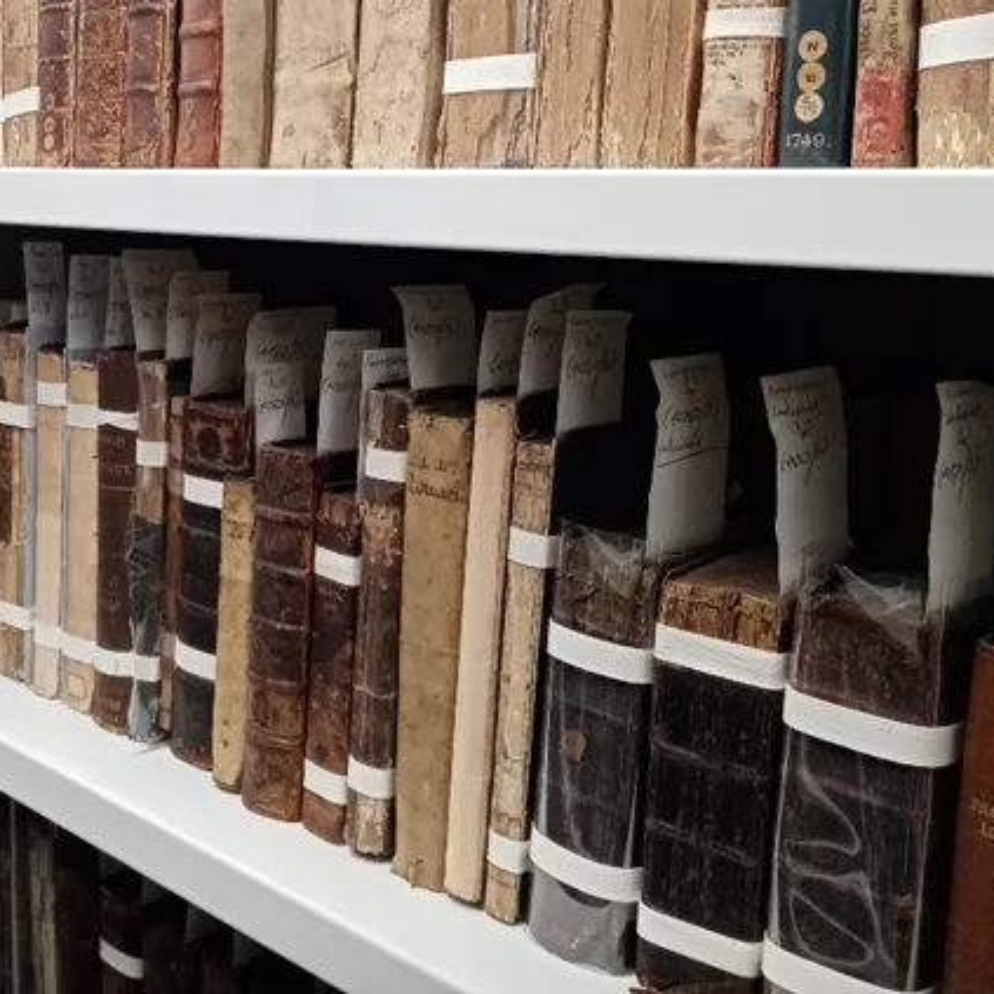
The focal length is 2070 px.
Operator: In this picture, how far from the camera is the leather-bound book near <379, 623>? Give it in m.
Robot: approximately 0.92 m
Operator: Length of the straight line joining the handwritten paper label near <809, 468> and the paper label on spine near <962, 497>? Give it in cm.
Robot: approximately 6 cm
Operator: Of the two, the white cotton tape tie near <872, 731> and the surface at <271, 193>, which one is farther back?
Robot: the surface at <271, 193>
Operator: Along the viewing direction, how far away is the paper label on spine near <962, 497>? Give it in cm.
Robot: approximately 76 cm
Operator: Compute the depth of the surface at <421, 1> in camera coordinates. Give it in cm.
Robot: approximately 87 cm
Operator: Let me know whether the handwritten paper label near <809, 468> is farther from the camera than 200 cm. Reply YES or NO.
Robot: NO
